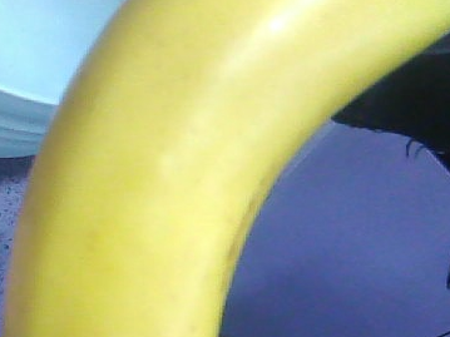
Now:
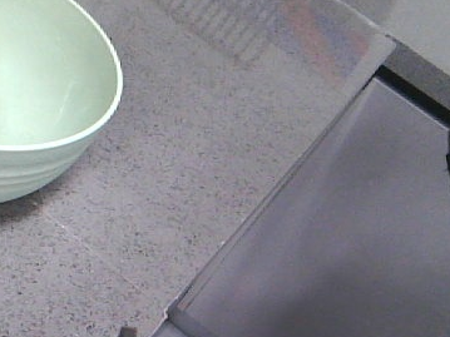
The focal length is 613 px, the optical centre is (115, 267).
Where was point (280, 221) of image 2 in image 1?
hidden
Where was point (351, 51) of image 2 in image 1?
hidden
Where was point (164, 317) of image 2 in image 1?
hidden
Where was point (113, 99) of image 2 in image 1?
hidden
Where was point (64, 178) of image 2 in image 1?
hidden
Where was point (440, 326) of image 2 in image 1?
out of view
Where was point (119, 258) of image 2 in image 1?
hidden
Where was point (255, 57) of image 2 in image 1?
hidden
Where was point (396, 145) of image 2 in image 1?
[377, 158]
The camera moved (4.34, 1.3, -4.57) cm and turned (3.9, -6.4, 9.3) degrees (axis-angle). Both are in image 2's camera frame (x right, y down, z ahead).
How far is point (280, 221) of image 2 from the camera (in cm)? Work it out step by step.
Same point in image 1: hidden, so can't triangulate
Depth by eye ≈ 111.1 cm
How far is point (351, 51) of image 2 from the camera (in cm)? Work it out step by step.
Same point in image 1: hidden, so can't triangulate
Depth by eye ≈ 77.7 cm
